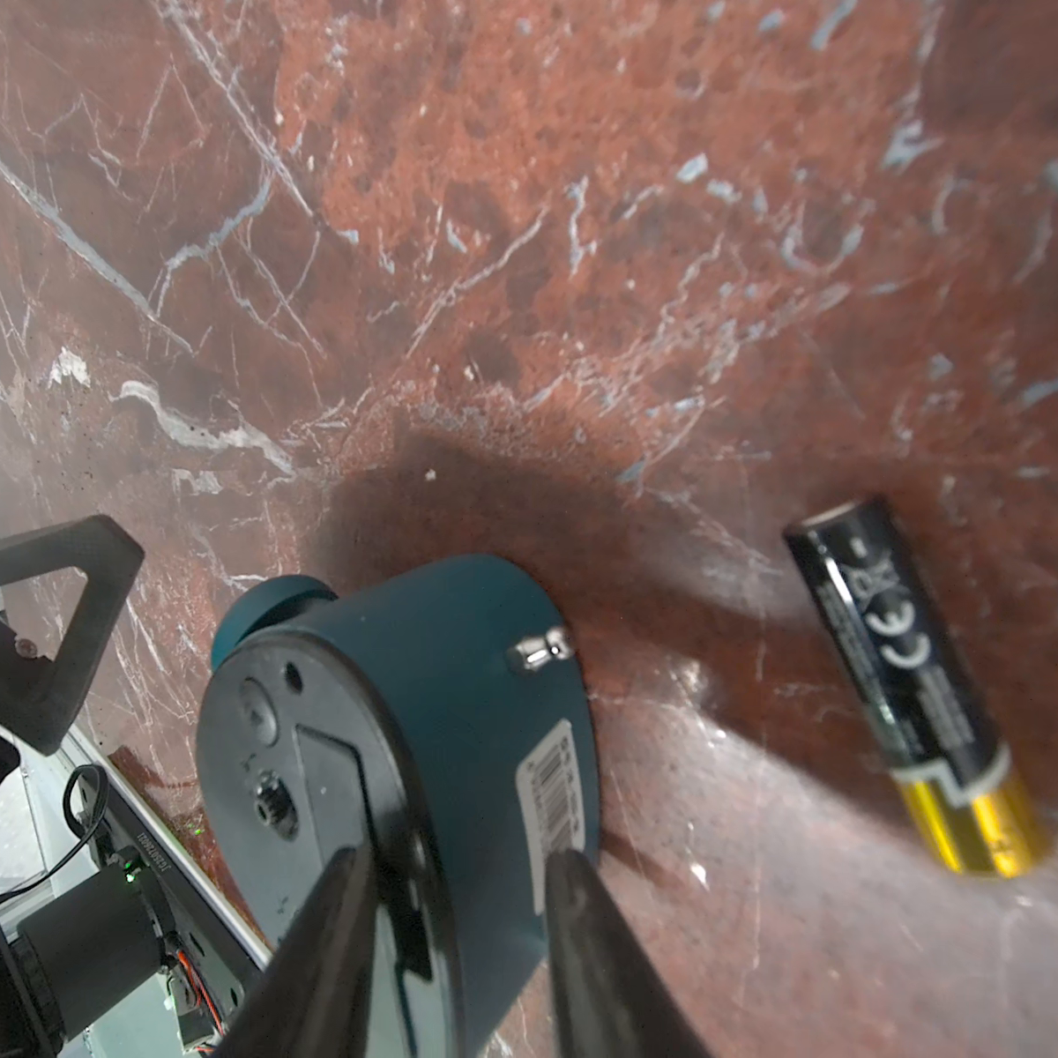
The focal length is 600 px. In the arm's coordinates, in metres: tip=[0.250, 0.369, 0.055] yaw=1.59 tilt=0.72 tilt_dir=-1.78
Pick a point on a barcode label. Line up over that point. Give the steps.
Barcode label: at (548, 773)
Where the gripper would land: (459, 871)
Offset right in the image: about 0.001 m
Offset up in the image: about 0.003 m
Image right, in the arm's axes = (cos(yaw), sin(yaw)) = (cos(1.59), sin(1.59)) = (-0.019, 1.000)
Image up, in the arm's axes = (-sin(yaw), cos(yaw)) = (-1.000, -0.019)
Move = offset right * image right + offset up * image up = 0.001 * (-0.019, 1.000) + 0.003 * (-1.000, -0.019) = (-0.003, 0.001) m
Target = tip + move = (0.250, 0.369) + (-0.003, 0.001) = (0.247, 0.370) m
Distance to move = sqrt((-0.003)^2 + 0.001^2) = 0.003 m
Lined up already (within 0.02 m)? 0.003 < 0.02, so yes
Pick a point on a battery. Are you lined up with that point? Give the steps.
Battery: at (936, 733)
Where the gripper would land: (459, 871)
Offset right in the image: about 0.053 m
Offset up in the image: about 0.030 m
Image right, in the arm's axes = (cos(yaw), sin(yaw)) = (cos(1.59), sin(1.59)) = (-0.019, 1.000)
Image up, in the arm's axes = (-sin(yaw), cos(yaw)) = (-1.000, -0.019)
Move = offset right * image right + offset up * image up = 0.053 * (-0.019, 1.000) + 0.030 * (-1.000, -0.019) = (-0.031, 0.052) m
Target = tip + move = (0.250, 0.369) + (-0.031, 0.052) = (0.219, 0.421) m
Distance to move = sqrt((-0.031)^2 + 0.052^2) = 0.061 m
Lined up (within 0.02 m)? 0.061 >= 0.02, so no
